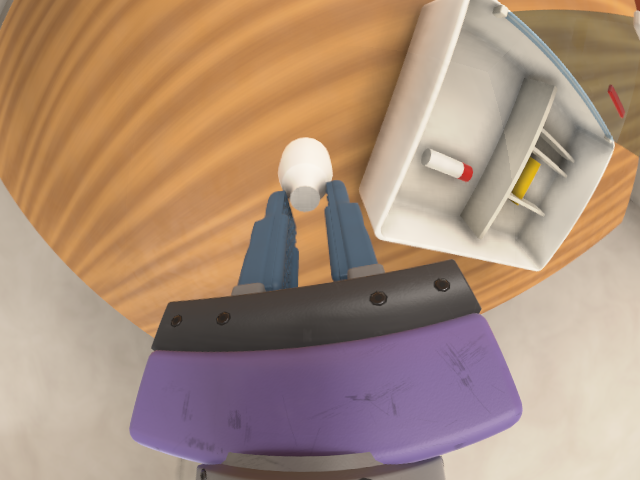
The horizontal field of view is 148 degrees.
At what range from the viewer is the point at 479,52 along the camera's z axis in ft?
0.615

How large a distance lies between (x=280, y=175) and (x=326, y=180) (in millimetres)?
29

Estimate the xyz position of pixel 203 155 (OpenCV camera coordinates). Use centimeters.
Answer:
(-14.3, -10.4, 27.0)

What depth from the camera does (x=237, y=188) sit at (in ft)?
0.990

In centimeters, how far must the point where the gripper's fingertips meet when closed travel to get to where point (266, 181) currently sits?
16.7

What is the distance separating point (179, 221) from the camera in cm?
32.6

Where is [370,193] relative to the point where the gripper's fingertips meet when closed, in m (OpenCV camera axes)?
(0.061, -0.029, 0.110)

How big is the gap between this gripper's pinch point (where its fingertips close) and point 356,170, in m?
0.165

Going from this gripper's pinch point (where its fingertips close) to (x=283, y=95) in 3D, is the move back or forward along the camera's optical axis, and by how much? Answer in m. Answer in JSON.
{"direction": "forward", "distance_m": 0.083}

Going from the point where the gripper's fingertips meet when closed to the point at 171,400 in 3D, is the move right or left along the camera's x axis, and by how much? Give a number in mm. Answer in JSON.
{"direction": "left", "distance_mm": 31}

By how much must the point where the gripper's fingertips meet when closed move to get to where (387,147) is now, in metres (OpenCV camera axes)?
(0.074, -0.072, 0.080)

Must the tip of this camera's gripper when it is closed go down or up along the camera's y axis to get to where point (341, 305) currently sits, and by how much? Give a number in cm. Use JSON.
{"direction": "down", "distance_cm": 3.8}

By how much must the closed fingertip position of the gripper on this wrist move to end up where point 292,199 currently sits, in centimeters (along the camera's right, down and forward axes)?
(-0.9, 0.0, -2.1)

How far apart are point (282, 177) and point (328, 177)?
27 mm

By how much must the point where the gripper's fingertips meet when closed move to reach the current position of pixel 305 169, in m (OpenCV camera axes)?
(-0.002, -0.018, -0.016)

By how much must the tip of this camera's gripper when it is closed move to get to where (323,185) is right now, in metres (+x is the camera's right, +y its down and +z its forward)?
(0.008, -0.010, -0.011)

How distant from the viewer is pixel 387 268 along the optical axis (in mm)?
405

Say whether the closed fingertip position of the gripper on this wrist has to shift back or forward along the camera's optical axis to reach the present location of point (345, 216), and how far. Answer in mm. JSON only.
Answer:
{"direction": "back", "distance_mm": 43}

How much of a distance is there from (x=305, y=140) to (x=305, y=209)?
0.059m

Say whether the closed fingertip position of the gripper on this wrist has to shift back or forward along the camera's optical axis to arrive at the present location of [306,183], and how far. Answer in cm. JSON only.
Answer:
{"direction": "back", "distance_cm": 2.3}
